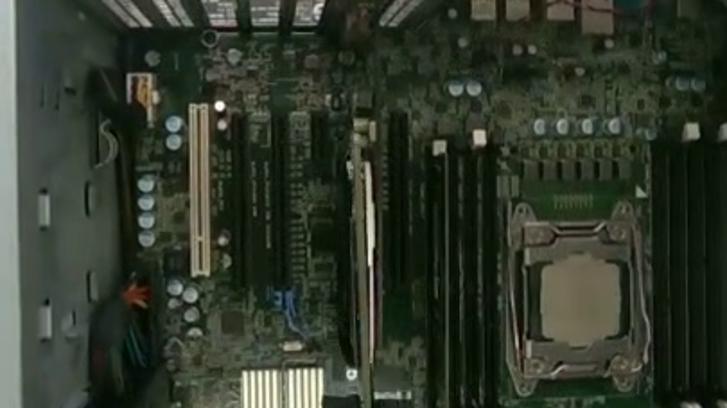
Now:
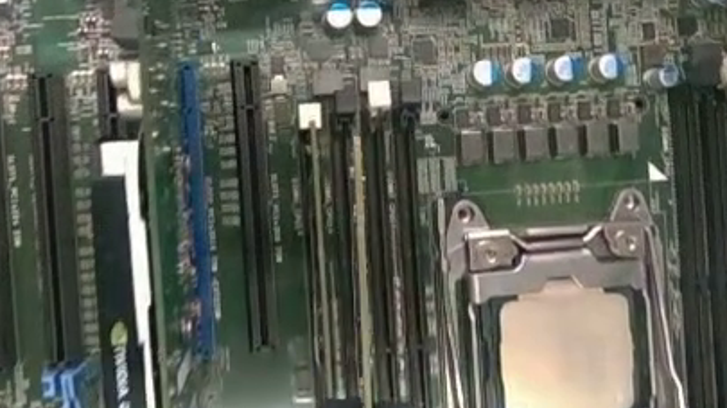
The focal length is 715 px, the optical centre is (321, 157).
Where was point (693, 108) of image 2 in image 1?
[666, 153]
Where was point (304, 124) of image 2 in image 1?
[435, 153]
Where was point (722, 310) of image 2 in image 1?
[676, 278]
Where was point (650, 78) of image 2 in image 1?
[640, 133]
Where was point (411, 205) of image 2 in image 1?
[492, 204]
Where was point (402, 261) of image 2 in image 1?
[484, 237]
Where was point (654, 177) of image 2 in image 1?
[639, 194]
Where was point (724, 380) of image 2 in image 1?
[675, 321]
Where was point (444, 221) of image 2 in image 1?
[510, 215]
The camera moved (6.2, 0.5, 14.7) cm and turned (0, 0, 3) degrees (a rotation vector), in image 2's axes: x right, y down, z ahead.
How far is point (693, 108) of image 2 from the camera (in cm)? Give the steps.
In image 1: (666, 153)
Lens distortion: small
With the camera's turn undone = (666, 153) rotated by (0, 0, -3) degrees = (665, 135)
Shift in x = 665 - 693 = -28 px
Pixels from centre = 665 - 321 = 344 px
Depth = (focal length * move right - pixels from centre * move ahead) / shift = (715 * 6.2 - 344 * 14.7) / (-28) = (4433 - 5056.8) / (-28) = -623.8 / (-28) = 22.3 cm
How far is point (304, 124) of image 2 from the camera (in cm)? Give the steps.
In image 1: (435, 153)
Lens distortion: small
With the camera's turn undone = (435, 153) rotated by (0, 0, -3) degrees = (435, 147)
Shift in x = 435 - 304 = 131 px
Pixels from centre = 435 - 321 = 114 px
Depth = (focal length * move right - pixels from centre * move ahead) / shift = (715 * 6.2 - 114 * 14.7) / 131 = (4433 - 1675.8) / 131 = 2757.2 / 131 = 21.0 cm
